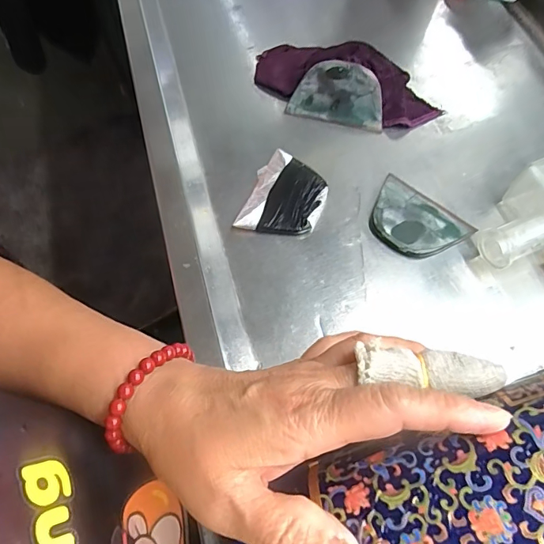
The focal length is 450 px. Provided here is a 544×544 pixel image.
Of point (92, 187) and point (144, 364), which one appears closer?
point (144, 364)

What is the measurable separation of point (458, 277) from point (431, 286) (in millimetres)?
24

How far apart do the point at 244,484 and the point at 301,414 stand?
0.035 meters

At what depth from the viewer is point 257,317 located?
1.086 feet

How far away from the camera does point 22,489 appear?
0.573 feet

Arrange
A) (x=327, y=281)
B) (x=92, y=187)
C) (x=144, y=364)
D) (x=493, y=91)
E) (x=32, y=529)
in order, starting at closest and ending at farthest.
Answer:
(x=32, y=529) < (x=144, y=364) < (x=327, y=281) < (x=493, y=91) < (x=92, y=187)

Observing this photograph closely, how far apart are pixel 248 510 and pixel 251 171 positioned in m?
0.287

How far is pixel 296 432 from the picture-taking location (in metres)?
0.178

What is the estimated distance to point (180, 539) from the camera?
0.273 m

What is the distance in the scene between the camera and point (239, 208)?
372 mm

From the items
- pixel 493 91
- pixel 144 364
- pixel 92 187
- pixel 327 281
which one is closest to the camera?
pixel 144 364

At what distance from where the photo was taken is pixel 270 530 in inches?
6.46

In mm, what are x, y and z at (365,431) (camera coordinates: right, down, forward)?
(37, 63, 177)

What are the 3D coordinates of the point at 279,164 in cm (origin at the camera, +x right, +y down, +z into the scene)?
(0.7, -9.3, 38.7)

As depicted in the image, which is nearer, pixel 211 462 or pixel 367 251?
pixel 211 462

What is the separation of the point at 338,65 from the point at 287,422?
349 millimetres

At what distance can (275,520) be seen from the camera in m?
0.166

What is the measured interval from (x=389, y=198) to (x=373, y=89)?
0.113 metres

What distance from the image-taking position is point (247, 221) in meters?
0.362

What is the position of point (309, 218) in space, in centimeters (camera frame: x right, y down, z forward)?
(3.0, -4.3, 36.2)

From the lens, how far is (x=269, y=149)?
0.405 m

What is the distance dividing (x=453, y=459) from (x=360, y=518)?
0.142 ft

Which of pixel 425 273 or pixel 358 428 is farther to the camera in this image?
pixel 425 273
